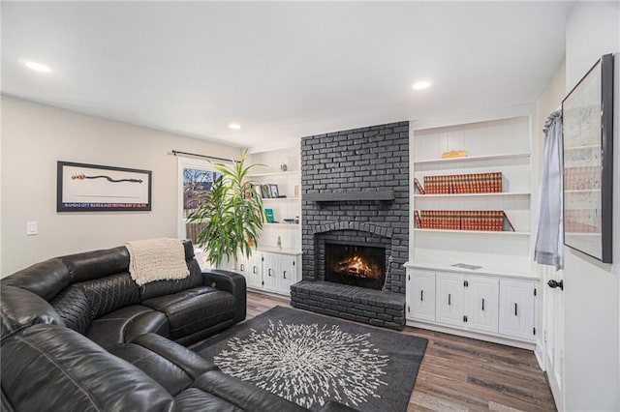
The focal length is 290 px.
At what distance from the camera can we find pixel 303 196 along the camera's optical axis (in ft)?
14.5

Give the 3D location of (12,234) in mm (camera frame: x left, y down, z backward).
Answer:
(2849, 273, -2803)

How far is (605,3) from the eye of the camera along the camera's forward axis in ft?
3.94

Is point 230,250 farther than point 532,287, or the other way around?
point 230,250

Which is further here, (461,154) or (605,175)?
(461,154)

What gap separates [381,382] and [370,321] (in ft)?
3.89

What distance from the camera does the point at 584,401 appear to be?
1330 millimetres

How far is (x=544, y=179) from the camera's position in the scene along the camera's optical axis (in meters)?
2.18

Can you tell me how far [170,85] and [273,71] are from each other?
98 cm

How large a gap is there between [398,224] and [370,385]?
1989mm

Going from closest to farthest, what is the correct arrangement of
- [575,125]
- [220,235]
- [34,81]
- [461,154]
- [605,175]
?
[605,175], [575,125], [34,81], [461,154], [220,235]

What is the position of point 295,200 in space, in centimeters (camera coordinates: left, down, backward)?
(24, -9, -498)

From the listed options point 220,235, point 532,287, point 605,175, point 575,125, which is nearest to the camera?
point 605,175

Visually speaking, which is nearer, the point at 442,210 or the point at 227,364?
the point at 227,364

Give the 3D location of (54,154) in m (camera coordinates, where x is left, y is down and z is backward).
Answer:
(2.69, -0.55, -3.09)

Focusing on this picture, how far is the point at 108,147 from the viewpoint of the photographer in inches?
139

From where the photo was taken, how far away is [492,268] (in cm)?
329

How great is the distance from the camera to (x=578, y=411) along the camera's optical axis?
4.61 feet

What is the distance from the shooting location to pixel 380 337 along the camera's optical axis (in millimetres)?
3191

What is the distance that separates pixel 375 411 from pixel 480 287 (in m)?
1.83

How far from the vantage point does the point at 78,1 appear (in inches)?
58.6

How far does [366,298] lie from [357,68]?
2.62 meters

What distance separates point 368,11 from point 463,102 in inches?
75.3
